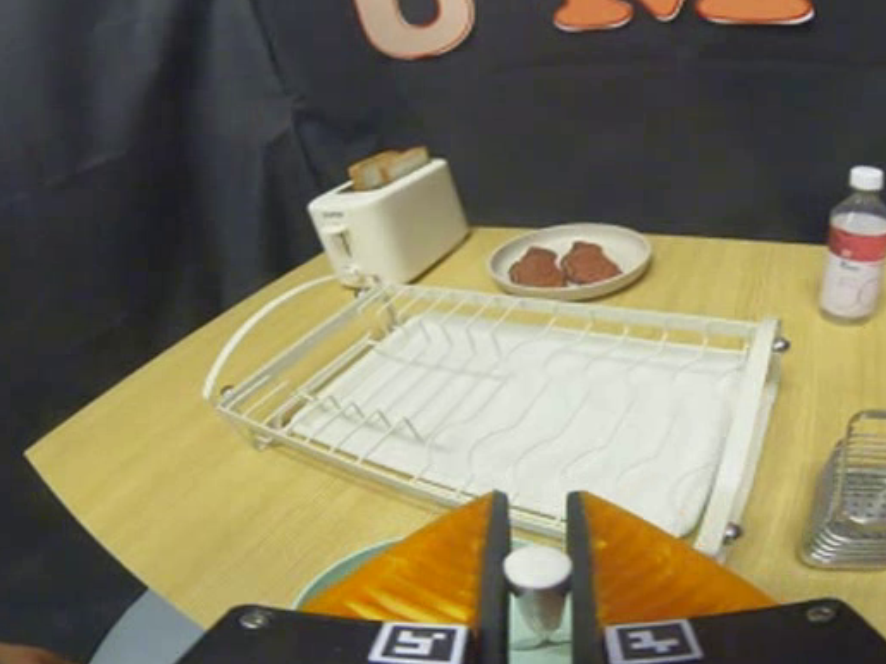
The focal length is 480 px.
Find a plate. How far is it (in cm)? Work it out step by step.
Location: (616, 239)
Edge pixels: (489, 262), (649, 262)
Size in pixels = 649 - 489 = 160 px
Actual size ≈ 22.5 cm
Distance from the camera = focal length × actual size / size in pixels = 480 × 22.5 / 160 = 67.5 cm
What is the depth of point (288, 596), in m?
0.29
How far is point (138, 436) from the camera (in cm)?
47.9
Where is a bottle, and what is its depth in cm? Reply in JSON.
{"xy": [861, 227], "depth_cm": 37.4}
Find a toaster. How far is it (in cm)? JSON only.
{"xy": [394, 227], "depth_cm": 67.8}
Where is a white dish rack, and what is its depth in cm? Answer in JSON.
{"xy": [456, 391], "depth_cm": 48.5}
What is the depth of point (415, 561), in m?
0.10
